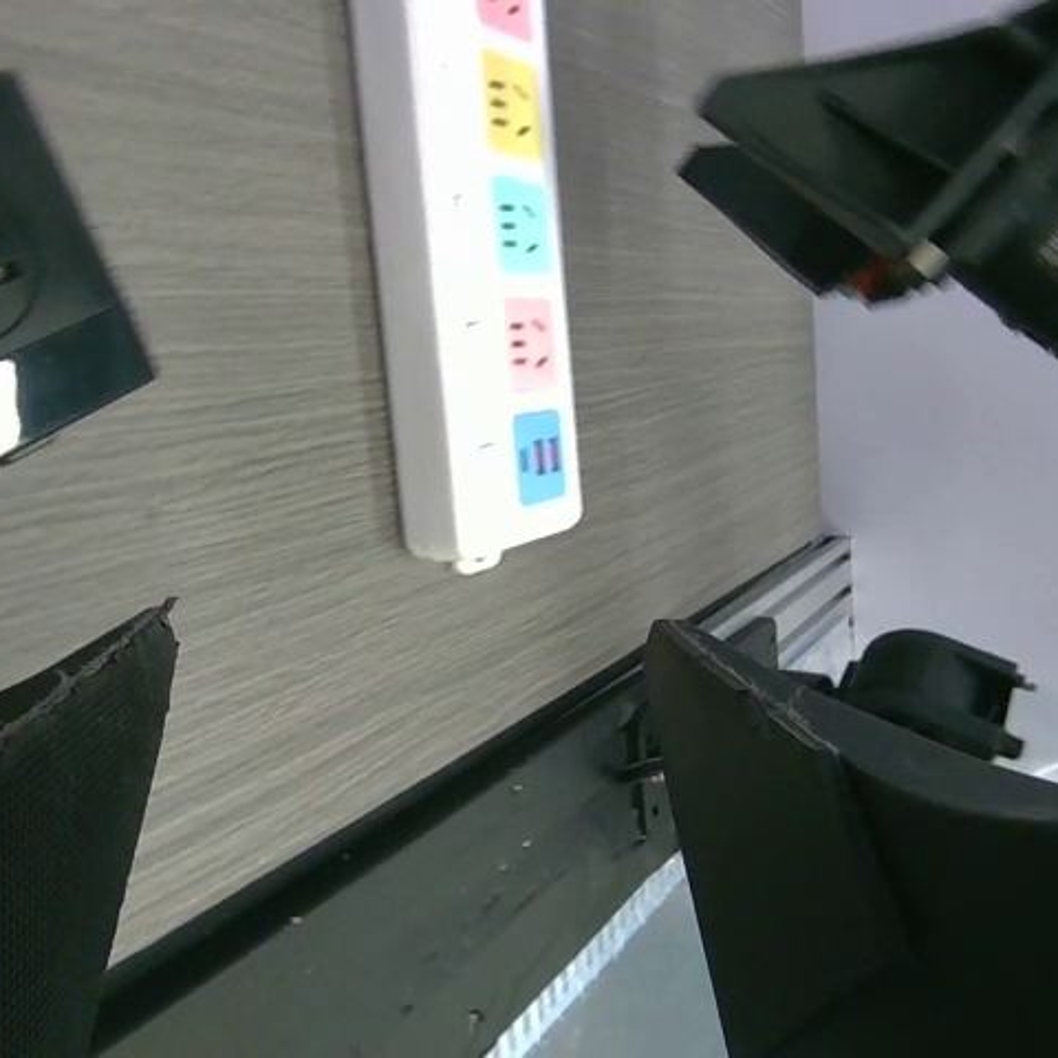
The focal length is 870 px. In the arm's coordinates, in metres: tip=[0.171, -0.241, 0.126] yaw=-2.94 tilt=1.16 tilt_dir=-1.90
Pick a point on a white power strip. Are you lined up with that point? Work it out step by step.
White power strip: at (450, 71)
Where the gripper would land if it went straight down: (85, 615)
Gap right in the picture ≈ 0.100 m
Gap up in the picture ≈ 0.174 m
Picture right, in the arm's axes = (cos(yaw), sin(yaw)) = (cos(-2.94), sin(-2.94)) = (-0.980, -0.200)
Picture up, in the arm's axes = (-sin(yaw), cos(yaw)) = (0.200, -0.980)
Move = gap right · picture right + gap up · picture up = 0.100 · (-0.980, -0.200) + 0.174 · (0.200, -0.980) = (-0.063, -0.191) m
Goal = tip + move = (0.171, -0.241) + (-0.063, -0.191) = (0.108, -0.432) m
Distance to move = √((-0.063)² + (-0.191)²) = 0.201 m
Lined up (within 0.02 m)? 0.201 ≥ 0.02, so no
